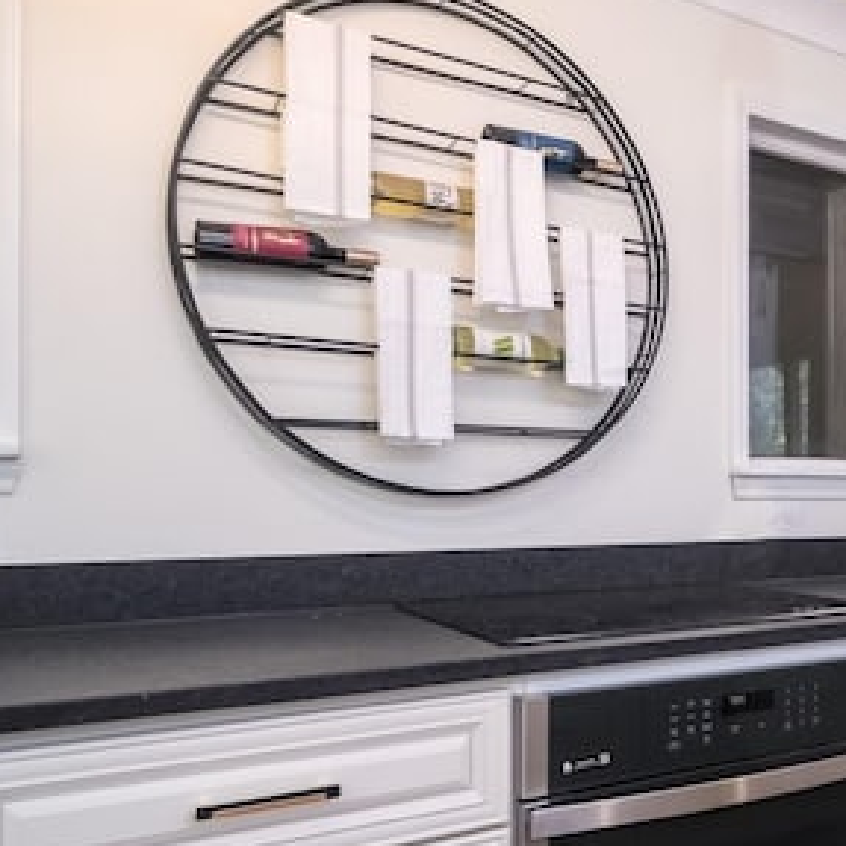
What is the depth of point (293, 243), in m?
1.474
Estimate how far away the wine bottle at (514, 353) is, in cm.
170.7
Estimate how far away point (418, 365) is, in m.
1.584
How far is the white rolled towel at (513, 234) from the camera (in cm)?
168.2
